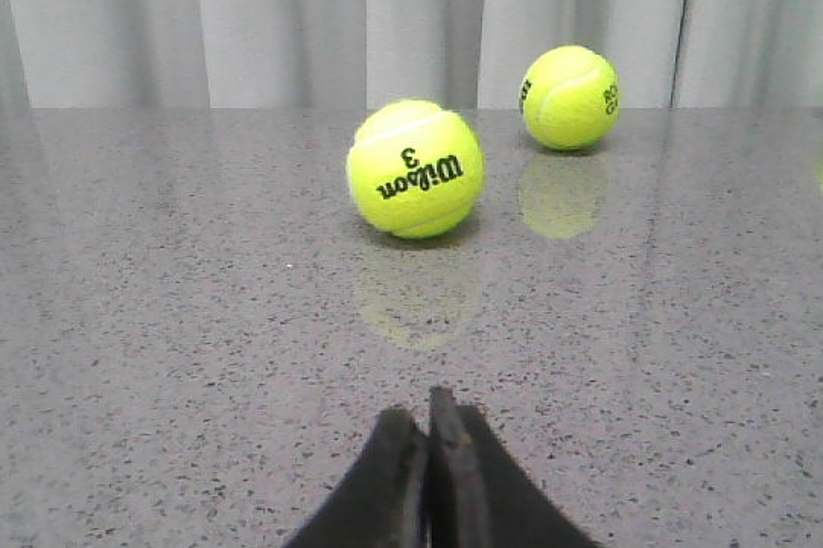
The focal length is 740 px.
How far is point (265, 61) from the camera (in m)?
0.648
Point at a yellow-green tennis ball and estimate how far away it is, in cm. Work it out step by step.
Location: (416, 165)
Endpoints: (415, 101), (415, 238)
Apparent span = 238 − 101 = 137 px
Actual span ≈ 7.0 cm
Distance from the camera = focal length × actual span ÷ apparent span = 740 × 7.0 ÷ 137 = 37.8 cm
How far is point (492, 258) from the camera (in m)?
0.379
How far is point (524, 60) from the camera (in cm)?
63.3
